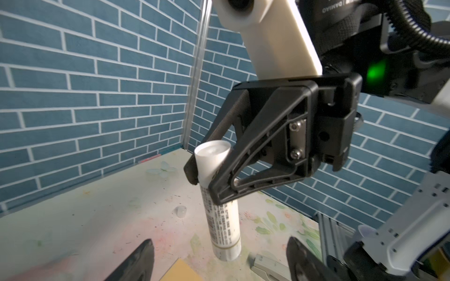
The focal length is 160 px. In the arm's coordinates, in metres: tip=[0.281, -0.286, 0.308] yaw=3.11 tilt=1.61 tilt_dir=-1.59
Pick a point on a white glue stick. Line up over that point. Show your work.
White glue stick: at (220, 219)
Where the gripper would land: below the image
Error right in the image ≈ 0.001 m
Error up in the image ≈ 0.017 m
Image right, in the arm's axes = (cos(yaw), sin(yaw)) = (cos(3.11), sin(3.11)) = (-1.000, 0.032)
Image up, in the arm's axes = (-sin(yaw), cos(yaw)) = (-0.032, -1.000)
Move = error right × image right + error up × image up = 0.001 × (-1.000, 0.032) + 0.017 × (-0.032, -1.000) = (-0.002, -0.017) m
Target = tip + move = (0.281, -0.286) + (-0.002, -0.017) = (0.279, -0.303) m
Distance to move = √((-0.002)² + (-0.017)²) = 0.017 m
Already lined up (within 0.02 m)? 0.017 < 0.02, so yes
